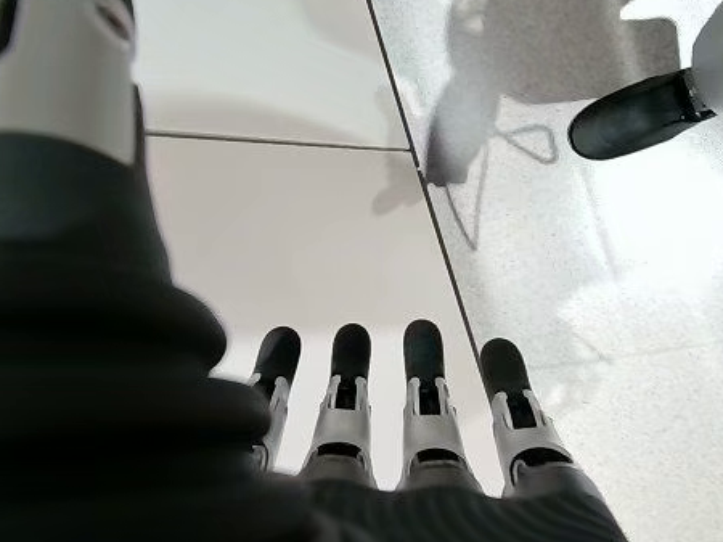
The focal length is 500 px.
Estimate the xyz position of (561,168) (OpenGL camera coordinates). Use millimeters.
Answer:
(233, 120, -581)

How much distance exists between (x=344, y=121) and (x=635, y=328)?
1.358ft

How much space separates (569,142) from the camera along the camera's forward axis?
0.57 metres

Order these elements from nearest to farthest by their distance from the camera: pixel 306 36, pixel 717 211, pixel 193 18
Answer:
pixel 193 18
pixel 306 36
pixel 717 211

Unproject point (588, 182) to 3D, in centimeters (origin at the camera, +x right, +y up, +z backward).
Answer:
(26.1, 10.2, -57.4)

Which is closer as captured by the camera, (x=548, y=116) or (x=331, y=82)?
(x=331, y=82)

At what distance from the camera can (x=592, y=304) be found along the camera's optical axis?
1.955 ft

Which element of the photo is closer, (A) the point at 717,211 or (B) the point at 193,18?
(B) the point at 193,18

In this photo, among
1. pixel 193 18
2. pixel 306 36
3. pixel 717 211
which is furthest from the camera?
pixel 717 211

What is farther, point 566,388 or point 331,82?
point 566,388

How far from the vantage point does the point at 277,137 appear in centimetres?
31.9

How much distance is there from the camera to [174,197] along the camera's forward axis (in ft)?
0.75

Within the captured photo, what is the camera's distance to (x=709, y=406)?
574 millimetres

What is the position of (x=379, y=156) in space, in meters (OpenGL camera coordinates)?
(0.018, 0.109, -0.474)

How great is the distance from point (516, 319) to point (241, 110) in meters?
0.46

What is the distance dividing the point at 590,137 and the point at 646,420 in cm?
33.2

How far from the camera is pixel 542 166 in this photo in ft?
1.93

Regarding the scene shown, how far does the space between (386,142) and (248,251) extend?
0.27 metres

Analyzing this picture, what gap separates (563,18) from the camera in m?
0.55

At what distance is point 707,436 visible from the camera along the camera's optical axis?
1.904 ft

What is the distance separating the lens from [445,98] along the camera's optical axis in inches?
24.12

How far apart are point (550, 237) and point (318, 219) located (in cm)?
36.1

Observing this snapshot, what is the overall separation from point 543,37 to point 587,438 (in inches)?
18.69
